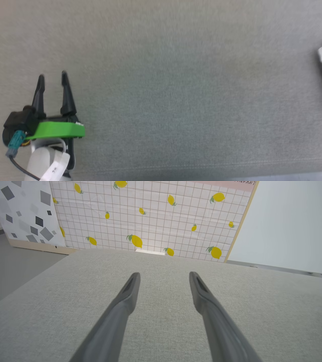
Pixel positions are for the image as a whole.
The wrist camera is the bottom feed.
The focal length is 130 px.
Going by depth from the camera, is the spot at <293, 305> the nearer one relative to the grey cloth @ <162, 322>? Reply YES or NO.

NO

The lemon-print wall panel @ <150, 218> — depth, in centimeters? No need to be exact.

about 83 cm

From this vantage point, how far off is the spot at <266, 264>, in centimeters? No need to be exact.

about 113 cm

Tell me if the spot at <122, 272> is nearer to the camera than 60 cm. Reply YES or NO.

YES

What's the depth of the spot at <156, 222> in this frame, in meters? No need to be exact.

about 0.84 m

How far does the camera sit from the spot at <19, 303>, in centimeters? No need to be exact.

about 22 cm

